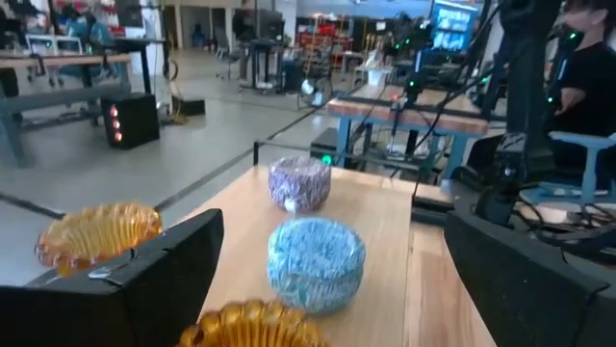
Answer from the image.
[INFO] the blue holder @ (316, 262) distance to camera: 7.2 in
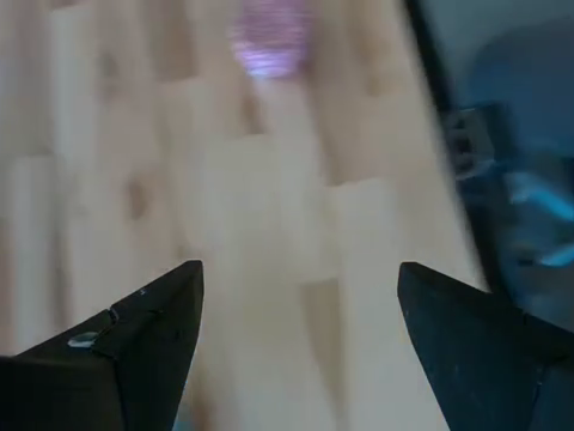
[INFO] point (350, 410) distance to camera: 11.9 in
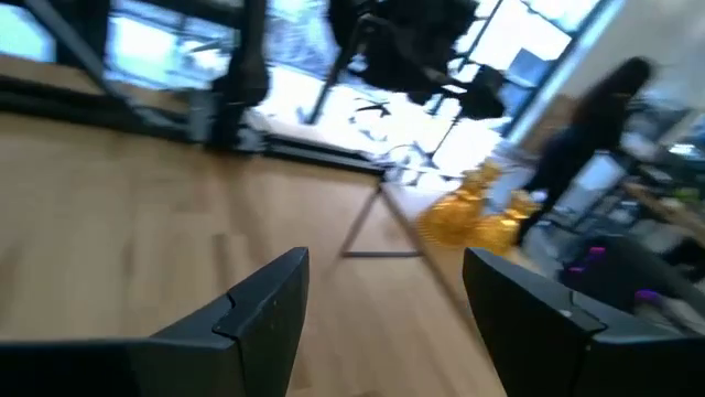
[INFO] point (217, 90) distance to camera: 24.3 in
